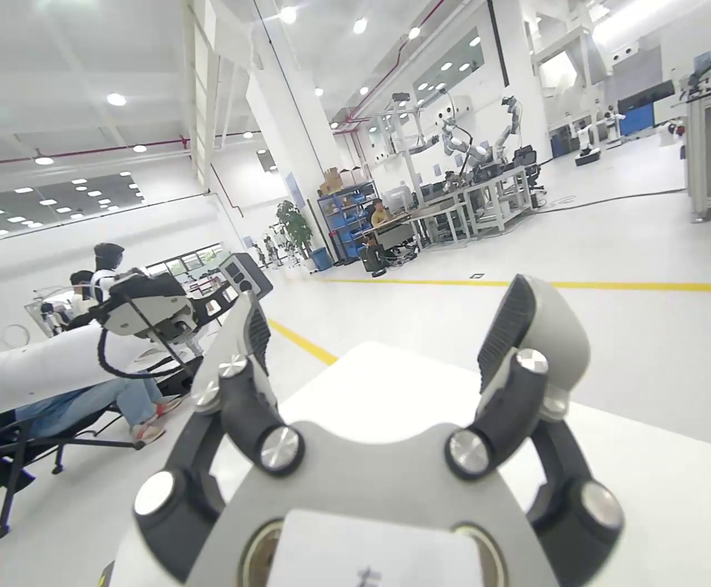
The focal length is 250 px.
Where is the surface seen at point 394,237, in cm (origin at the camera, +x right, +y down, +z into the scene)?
(30.5, -66.7, 439.7)

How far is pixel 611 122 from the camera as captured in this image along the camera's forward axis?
4947 millimetres

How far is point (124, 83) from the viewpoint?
4540mm

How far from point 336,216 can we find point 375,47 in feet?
12.744

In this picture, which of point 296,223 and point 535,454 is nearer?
point 535,454

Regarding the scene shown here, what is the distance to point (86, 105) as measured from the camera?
4527 millimetres

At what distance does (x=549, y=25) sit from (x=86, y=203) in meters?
10.419

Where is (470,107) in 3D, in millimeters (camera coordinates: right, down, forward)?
(2118, -3794, 5601)

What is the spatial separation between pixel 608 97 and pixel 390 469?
7428 millimetres

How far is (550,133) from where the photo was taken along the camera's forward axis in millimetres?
5387

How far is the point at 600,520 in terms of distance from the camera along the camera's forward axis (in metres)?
0.051

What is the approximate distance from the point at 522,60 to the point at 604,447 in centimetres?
699.2

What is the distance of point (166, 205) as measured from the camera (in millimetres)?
6077

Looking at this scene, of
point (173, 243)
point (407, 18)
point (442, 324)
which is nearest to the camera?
point (442, 324)

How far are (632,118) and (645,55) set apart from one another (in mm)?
977

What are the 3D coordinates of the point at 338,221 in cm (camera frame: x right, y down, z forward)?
(-85.0, -118.4, 550.9)

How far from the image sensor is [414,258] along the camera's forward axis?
425.4 centimetres

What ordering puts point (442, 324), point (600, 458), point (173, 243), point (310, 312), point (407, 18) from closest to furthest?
point (600, 458) < point (442, 324) < point (310, 312) < point (407, 18) < point (173, 243)

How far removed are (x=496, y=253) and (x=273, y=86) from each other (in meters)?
5.093

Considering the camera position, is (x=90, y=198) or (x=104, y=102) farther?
(x=90, y=198)

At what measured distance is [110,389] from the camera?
1900 millimetres

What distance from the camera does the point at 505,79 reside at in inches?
203.91

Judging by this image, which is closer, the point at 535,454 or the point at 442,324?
the point at 535,454
